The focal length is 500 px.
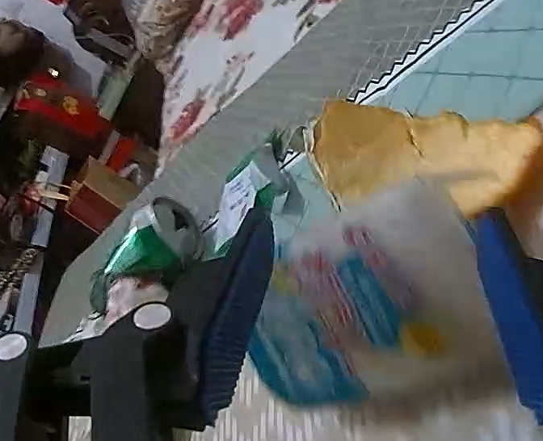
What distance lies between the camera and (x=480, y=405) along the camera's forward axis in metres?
0.150

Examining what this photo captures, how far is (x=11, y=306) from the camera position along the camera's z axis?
140.3 cm

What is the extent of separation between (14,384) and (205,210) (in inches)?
13.71

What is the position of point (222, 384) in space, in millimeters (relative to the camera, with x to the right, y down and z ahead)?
(-9, 29, 84)

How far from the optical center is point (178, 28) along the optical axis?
1.318 metres

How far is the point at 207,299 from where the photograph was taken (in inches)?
3.60

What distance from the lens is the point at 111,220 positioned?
182.6 centimetres

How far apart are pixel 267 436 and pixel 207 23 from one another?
3.460 feet

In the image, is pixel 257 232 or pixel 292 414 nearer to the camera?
pixel 257 232

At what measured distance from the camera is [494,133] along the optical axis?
0.166 m

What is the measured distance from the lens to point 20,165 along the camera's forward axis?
2057 millimetres

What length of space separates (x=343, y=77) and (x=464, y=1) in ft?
0.331

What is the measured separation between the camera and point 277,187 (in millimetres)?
313

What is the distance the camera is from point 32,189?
1822 millimetres

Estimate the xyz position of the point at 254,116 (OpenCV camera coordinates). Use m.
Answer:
(-0.015, -0.087, 0.418)

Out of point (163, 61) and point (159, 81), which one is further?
point (159, 81)

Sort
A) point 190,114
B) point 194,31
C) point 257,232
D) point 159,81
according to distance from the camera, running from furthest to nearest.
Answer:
1. point 159,81
2. point 194,31
3. point 190,114
4. point 257,232

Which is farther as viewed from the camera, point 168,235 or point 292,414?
point 168,235

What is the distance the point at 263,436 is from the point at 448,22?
0.242m

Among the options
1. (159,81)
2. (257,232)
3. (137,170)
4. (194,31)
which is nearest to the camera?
(257,232)

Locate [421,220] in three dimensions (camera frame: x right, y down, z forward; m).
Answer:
(0.041, 0.000, 0.134)

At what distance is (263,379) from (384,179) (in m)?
0.092

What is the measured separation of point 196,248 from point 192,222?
0.025 meters
